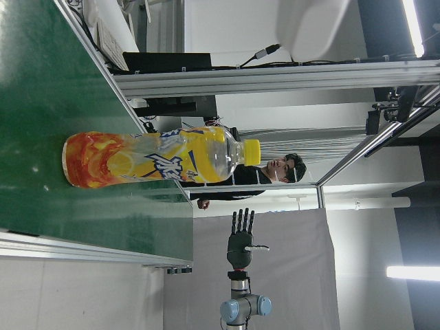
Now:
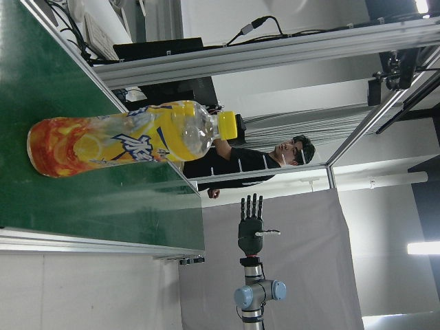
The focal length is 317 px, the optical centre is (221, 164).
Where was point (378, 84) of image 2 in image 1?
[377, 115]
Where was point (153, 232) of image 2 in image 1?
[153, 242]
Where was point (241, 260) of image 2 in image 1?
[229, 274]
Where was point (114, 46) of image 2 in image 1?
[124, 53]
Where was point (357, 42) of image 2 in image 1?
[363, 76]
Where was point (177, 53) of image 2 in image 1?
[192, 71]
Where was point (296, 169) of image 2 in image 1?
[287, 186]
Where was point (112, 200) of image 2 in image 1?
[123, 210]
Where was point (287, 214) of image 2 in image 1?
[276, 230]
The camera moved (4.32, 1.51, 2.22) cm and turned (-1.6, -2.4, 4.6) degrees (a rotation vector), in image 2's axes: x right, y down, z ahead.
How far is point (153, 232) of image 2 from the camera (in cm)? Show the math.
Match in image 1: (153, 242)
Lens distortion: small
Corrected for the turn = (153, 242) rotated by (1.6, 2.4, -4.6) degrees = (173, 237)
Shift in x = 173 − 153 = 20 px
Pixels from centre = 173 − 221 = -48 px
Depth = (focal length × move right − pixels from centre × move ahead) / shift = (317 × 4.32 − (-48) × 2.22) / 20 = (1369.44 − (-106.56)) / 20 = 1476 / 20 = 73.8 cm
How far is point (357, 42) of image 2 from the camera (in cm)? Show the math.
Match in image 1: (363, 76)
Lens distortion: small
Corrected for the turn = (363, 76) rotated by (1.6, 2.4, -4.6) degrees = (372, 53)
Shift in x = 372 − 357 = 15 px
Pixels from centre = 372 − 221 = 151 px
Depth = (focal length × move right − pixels from centre × move ahead) / shift = (317 × 4.32 − 151 × 2.22) / 15 = (1369.44 − 335.22) / 15 = 1034.22 / 15 = 68.9 cm
